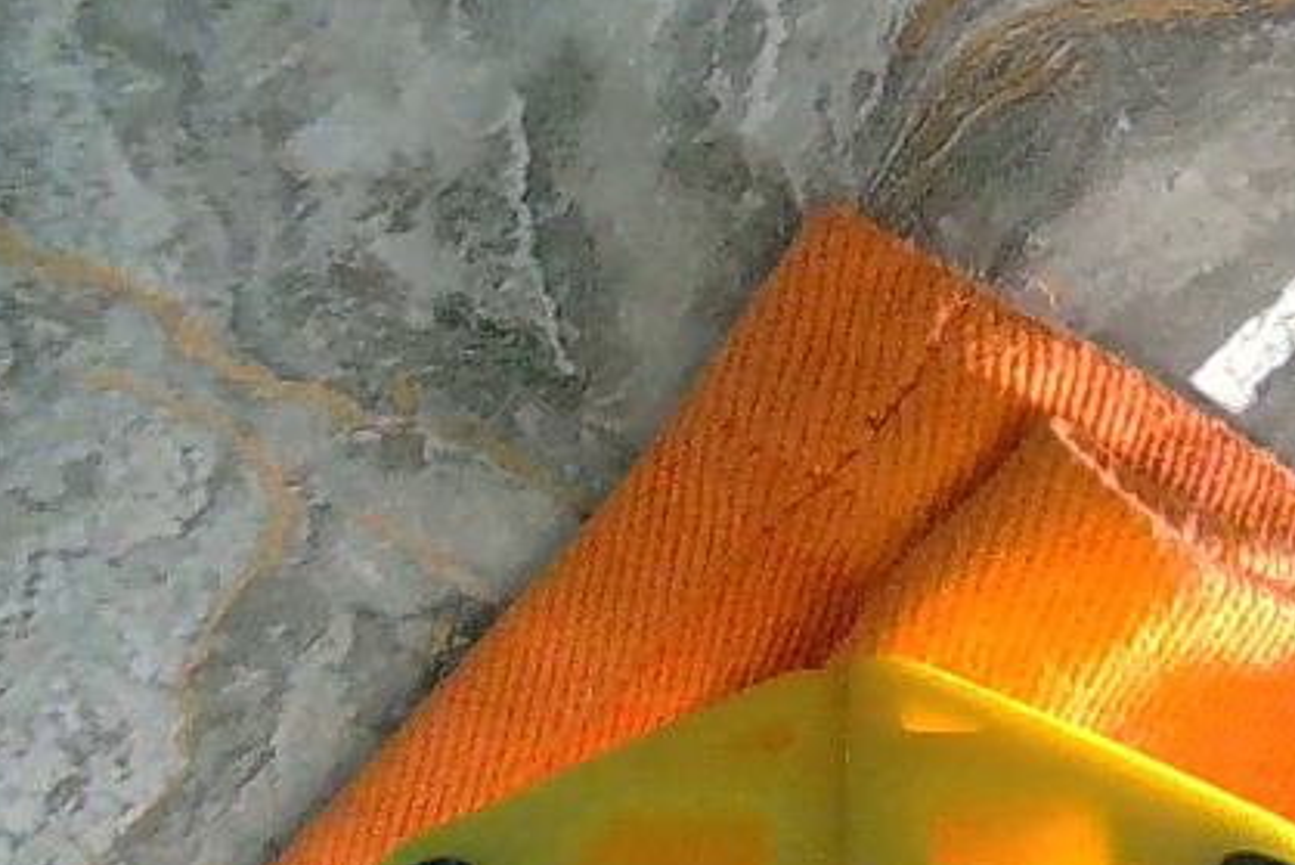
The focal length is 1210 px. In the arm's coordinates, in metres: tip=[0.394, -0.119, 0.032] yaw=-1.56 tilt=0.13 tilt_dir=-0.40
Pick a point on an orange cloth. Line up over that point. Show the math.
Orange cloth: pixel (912, 475)
Going straight down, the gripper lands at: (833, 603)
Gap right in the image ≈ 0.005 m
Gap up in the image ≈ 0.019 m
Image right, in the arm's axes = (cos(yaw), sin(yaw)) = (cos(-1.56), sin(-1.56)) = (0.011, -1.000)
Image up, in the arm's axes = (-sin(yaw), cos(yaw)) = (1.000, 0.011)
Move = gap right × image right + gap up × image up = 0.005 × (0.011, -1.000) + 0.019 × (1.000, 0.011) = (0.019, -0.005) m
Goal = tip + move = (0.394, -0.119) + (0.019, -0.005) = (0.413, -0.124) m
Length of the move = √(0.019² + (-0.005)²) = 0.01965 m
Already lined up (within 0.02 m)? 0.01965 < 0.02, so yes
